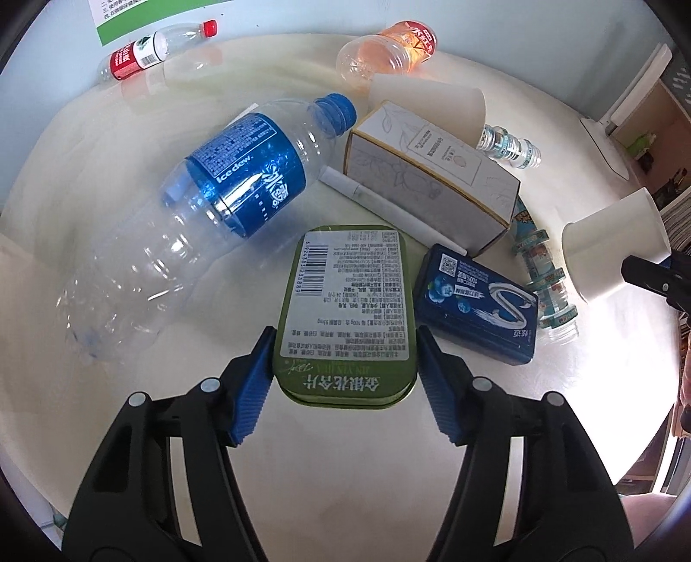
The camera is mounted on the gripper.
width of the green tin, in centimeters? Tell me briefly.

5.1 cm or so.

